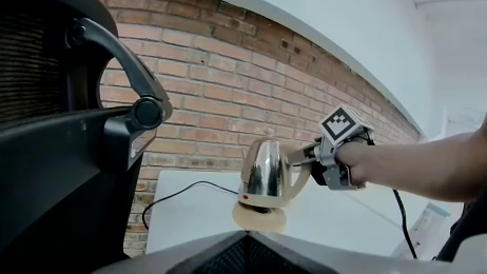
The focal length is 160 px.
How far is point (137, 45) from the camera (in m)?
0.439
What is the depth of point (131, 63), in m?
0.091
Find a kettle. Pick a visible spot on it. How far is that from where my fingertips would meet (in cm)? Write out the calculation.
Where the fingertips would meet: at (257, 221), depth ≈ 11.0 cm
Kettle: at (267, 176), depth ≈ 37.9 cm
Ahead = object depth - fingertip depth = 37.9 - 11.0 = 26.9 cm
Right of the fingertips ≈ 4.2 cm
Down from the fingertips ≈ 1.4 cm
Straight-line distance = sqrt(ahead^2 + right^2 + down^2) = sqrt(26.9^2 + 4.2^2 + 1.4^2) = 27.3 cm
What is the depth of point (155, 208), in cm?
37.4
